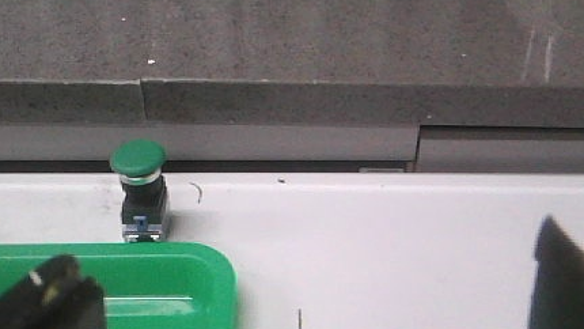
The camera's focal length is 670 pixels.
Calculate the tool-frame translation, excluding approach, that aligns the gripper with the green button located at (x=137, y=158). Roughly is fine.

12 cm left, 12 cm down

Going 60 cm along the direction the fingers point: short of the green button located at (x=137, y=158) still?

nope

